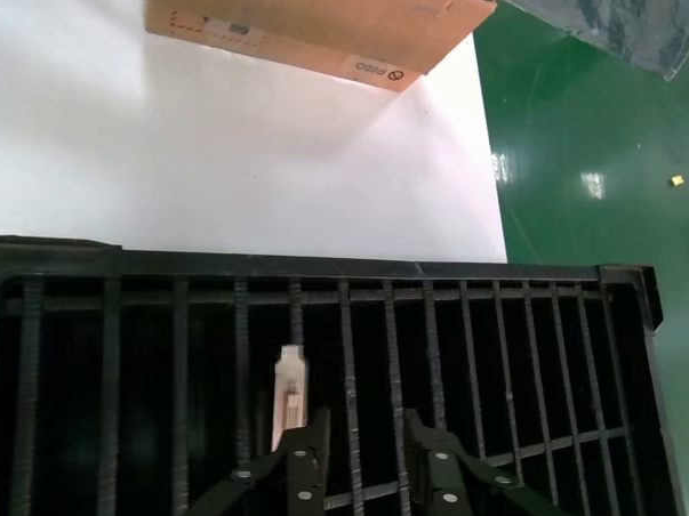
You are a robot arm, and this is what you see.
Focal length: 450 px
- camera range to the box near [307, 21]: 42.7 centimetres.
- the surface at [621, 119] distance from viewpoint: 214.0 centimetres.
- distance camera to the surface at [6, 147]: 35.9 centimetres.
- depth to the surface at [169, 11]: 40.6 centimetres.
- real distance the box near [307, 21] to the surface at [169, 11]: 12.7 centimetres.
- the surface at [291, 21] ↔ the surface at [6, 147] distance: 27.2 centimetres.
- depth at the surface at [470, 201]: 58.4 centimetres.
